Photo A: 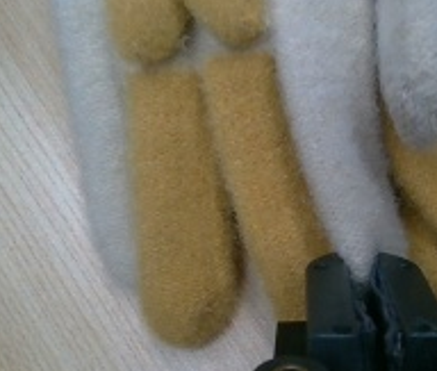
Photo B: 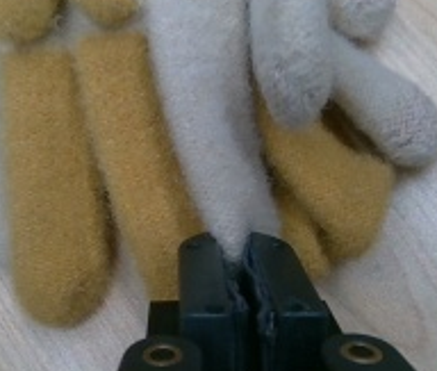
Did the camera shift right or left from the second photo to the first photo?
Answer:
left
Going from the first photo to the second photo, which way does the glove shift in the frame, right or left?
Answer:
left
